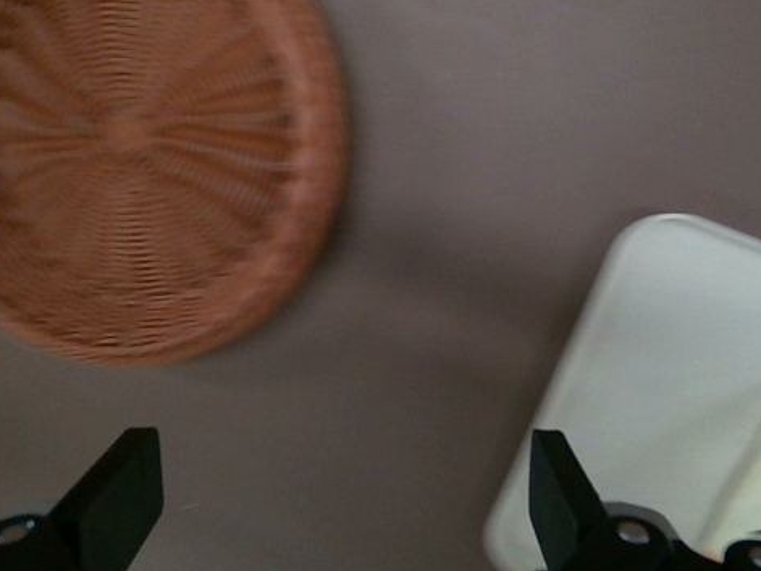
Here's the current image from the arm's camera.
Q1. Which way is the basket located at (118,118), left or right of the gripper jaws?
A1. Left

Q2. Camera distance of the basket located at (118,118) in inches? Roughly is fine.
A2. 16 in

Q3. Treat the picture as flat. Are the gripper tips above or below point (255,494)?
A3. Above

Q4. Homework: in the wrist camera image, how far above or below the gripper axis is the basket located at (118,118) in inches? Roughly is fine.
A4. 3 in up

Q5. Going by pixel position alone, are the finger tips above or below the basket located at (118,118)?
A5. Below

